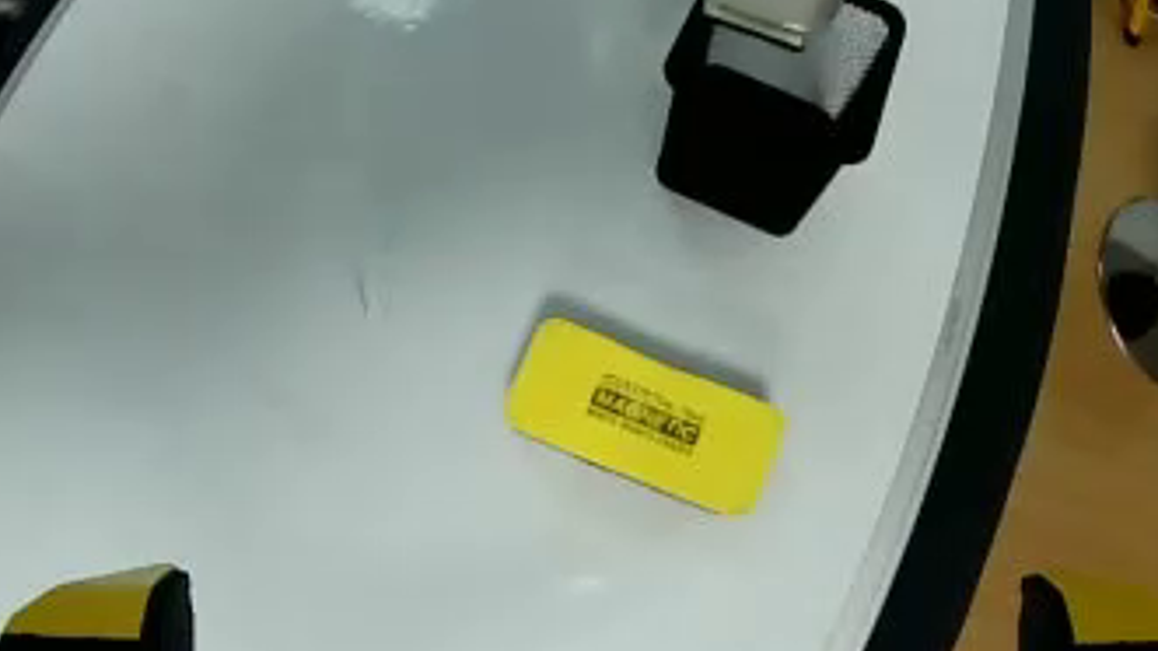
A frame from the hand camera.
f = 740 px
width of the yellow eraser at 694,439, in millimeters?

48 mm

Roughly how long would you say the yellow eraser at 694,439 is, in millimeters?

108 mm

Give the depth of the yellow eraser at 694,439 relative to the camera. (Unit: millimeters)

288 mm

